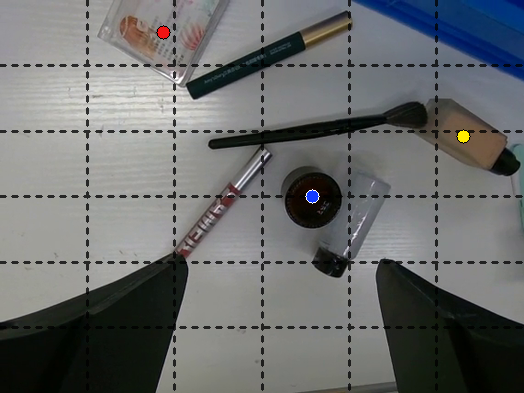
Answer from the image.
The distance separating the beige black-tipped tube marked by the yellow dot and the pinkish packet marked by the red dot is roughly 238 millimetres.
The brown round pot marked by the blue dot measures 51 millimetres across.
